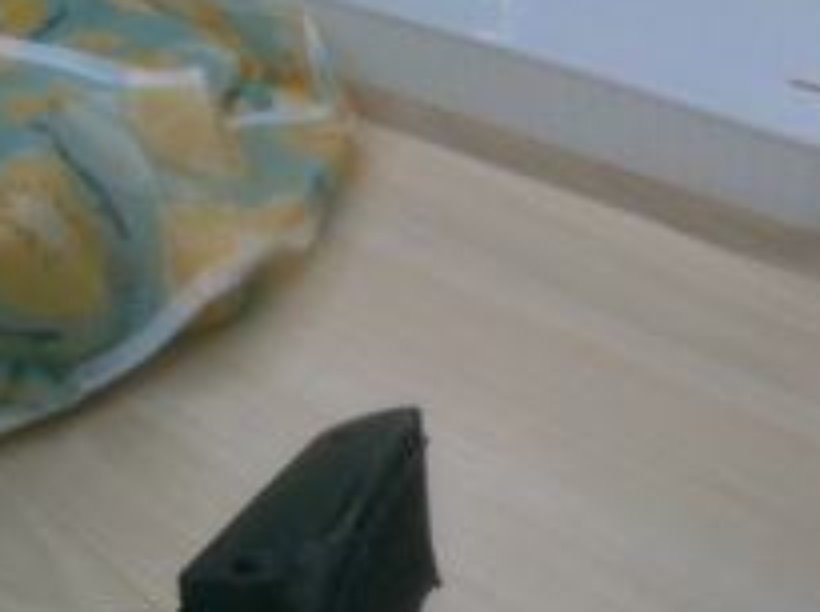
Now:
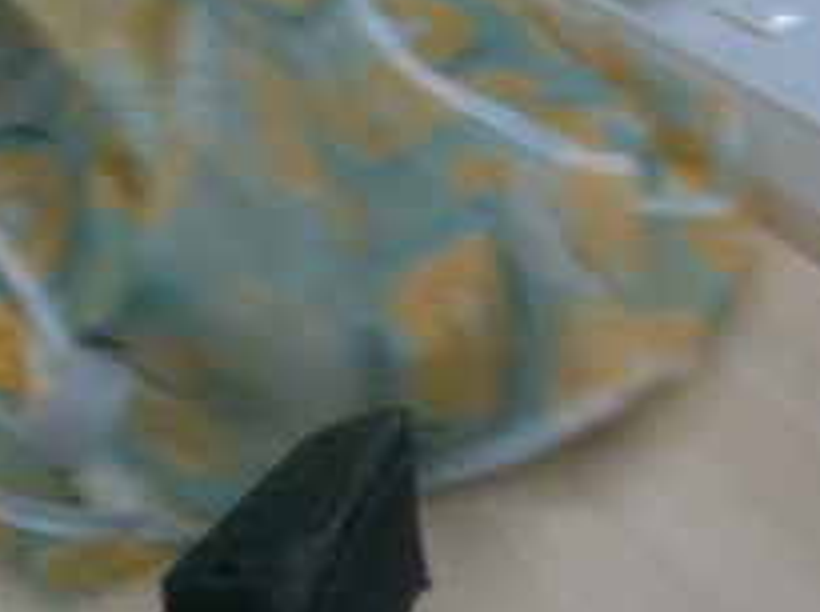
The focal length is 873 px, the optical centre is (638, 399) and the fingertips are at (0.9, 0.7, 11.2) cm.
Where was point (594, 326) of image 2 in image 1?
[190, 218]
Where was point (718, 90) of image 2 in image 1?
[296, 6]
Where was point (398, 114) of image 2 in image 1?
out of view
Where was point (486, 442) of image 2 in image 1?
[117, 347]
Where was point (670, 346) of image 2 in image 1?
[275, 224]
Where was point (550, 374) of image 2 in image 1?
[159, 270]
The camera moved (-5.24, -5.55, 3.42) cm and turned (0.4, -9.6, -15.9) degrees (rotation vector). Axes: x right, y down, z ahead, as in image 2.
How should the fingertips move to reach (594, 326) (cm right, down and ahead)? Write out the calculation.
Match in image 1: (190, 218)
Lens distortion: small
Corrected for the turn = (190, 218) rotated by (-0.4, 9.6, 15.9) degrees = (420, 146)
Parallax in y = 146 - 326 = -180 px
Pixels from centre = 146 - 399 = -253 px
Depth = (focal length · move down - pixels from centre · move ahead) / parallax = (873 · (-5.55) - (-253) · 3.42) / (-180) = (-4845.15 - (-865.26)) / (-180) = -3979.89 / (-180) = 22.1 cm
Right of the camera = (x - centre x) · depth / focal length = (594 - 638) · 22.1 / 873 = -1.1 cm
Down from the camera = (y - centre y) · depth / focal length = (326 - 399) · 22.1 / 873 = -1.8 cm
From the fingertips = (right, down, depth) - fingertips = (-1.1, -1.8, 22.1) - (0.9, 0.7, 11.2) = (-2.0, -2.5, 10.9) cm
Between the fingers? no
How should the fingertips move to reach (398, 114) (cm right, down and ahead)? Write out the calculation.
Match in image 1: out of view, so can't triangulate
Estimated depth ≈ 23.3 cm
Right of the camera = (x - centre x) · depth / focal length = (398 - 638) · 23.3 / 873 = -6.4 cm
Down from the camera = (y - centre y) · depth / focal length = (114 - 399) · 23.3 / 873 = -7.6 cm
From the fingertips = (right, down, depth) - fingertips = (-6.4, -7.6, 23.3) - (0.9, 0.7, 11.2) = (-7.3, -8.3, 12.1) cm
Between the fingers? no
